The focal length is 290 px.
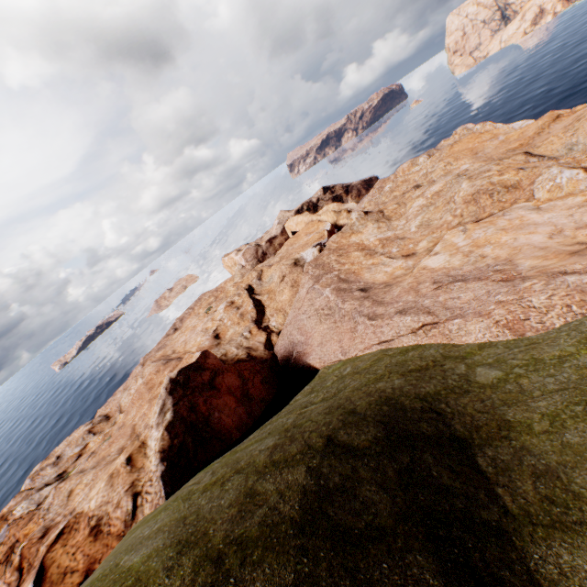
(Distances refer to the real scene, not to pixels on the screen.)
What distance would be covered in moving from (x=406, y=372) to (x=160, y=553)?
13.6 m

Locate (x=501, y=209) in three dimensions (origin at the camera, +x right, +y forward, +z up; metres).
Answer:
(18.67, 26.38, 7.54)

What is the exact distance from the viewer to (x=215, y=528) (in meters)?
8.00

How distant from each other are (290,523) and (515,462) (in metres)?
7.32

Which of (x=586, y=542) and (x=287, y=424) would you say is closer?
(x=586, y=542)

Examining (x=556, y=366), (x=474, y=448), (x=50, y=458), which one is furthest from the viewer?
(x=50, y=458)

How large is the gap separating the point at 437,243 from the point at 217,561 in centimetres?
2934

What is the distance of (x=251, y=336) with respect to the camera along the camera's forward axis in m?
39.0

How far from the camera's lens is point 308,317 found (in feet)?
110

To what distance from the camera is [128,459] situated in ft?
54.2

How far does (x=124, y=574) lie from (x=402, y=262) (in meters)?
29.3

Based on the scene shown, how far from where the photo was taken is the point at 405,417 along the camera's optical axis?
39.6 ft

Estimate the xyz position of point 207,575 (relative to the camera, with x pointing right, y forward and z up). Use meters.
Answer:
(-1.97, 6.73, -6.46)

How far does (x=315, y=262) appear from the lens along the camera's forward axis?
39.9 meters

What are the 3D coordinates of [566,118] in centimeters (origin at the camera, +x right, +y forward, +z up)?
(3100, 3334, 1985)

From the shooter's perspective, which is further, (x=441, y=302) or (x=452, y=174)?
(x=452, y=174)

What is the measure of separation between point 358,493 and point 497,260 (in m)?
19.1

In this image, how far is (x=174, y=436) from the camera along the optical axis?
1678cm

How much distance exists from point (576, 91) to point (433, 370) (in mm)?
84081

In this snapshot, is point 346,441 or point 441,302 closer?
point 346,441

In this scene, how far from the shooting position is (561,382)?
11828 mm

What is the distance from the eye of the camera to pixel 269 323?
41.5m

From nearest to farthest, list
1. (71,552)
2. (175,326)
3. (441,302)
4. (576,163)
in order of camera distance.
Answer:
(71,552), (441,302), (576,163), (175,326)
